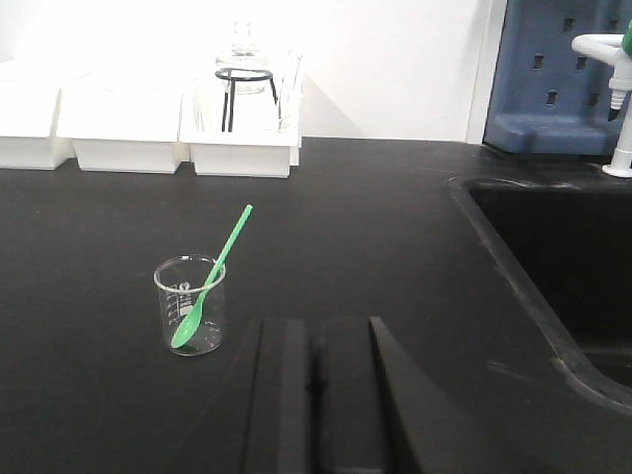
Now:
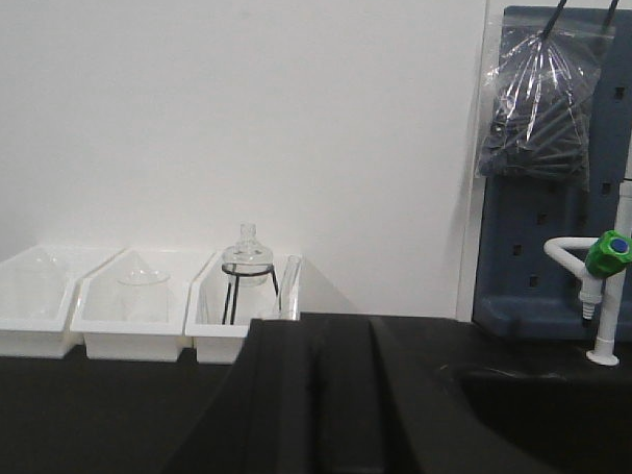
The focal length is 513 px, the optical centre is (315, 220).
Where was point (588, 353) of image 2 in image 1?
[604, 167]
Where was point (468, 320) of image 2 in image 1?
[478, 142]
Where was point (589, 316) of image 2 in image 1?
[618, 106]
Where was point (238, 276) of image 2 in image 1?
[234, 81]
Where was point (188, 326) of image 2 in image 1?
[183, 133]
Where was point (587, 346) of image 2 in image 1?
[604, 161]
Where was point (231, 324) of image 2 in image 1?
[229, 131]
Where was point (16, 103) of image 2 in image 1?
out of view
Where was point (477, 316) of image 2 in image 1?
[489, 136]
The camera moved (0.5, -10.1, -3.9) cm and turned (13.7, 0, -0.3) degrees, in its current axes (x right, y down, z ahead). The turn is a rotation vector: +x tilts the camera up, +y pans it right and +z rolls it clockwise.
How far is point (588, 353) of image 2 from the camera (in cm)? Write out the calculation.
In image 1: (604, 167)
Lens distortion: small
Corrected for the turn = (604, 167) rotated by (-13.7, 0, 0.3) degrees = (605, 292)
Disparity in y = 292 - 353 = -61 px
Pixels from centre = 292 - 220 = 72 px
Depth = (focal length * move down - pixels from centre * move ahead) / disparity = (513 * (-10.1) - 72 * (-3.9)) / (-61) = (-5181.3 - (-280.8)) / (-61) = -4900.5 / (-61) = 80.3 cm
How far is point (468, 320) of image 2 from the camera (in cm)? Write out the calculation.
In image 1: (478, 142)
Lens distortion: small
Corrected for the turn = (478, 142) rotated by (-13.7, 0, 0.3) degrees = (477, 266)
Disparity in y = 266 - 320 = -54 px
Pixels from centre = 266 - 220 = 46 px
Depth = (focal length * move down - pixels from centre * move ahead) / disparity = (513 * (-10.1) - 46 * (-3.9)) / (-54) = (-5181.3 - (-179.4)) / (-54) = -5001.9 / (-54) = 92.6 cm
